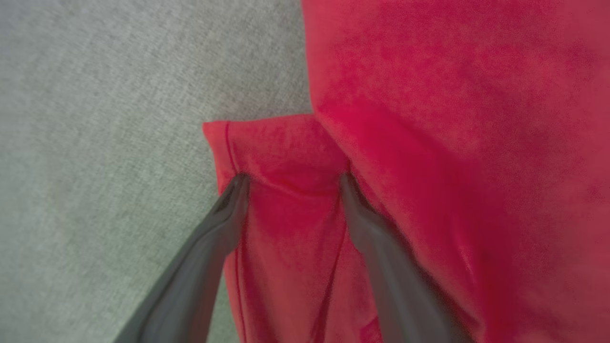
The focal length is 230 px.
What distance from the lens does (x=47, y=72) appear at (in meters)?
0.093

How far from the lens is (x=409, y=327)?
0.053 m
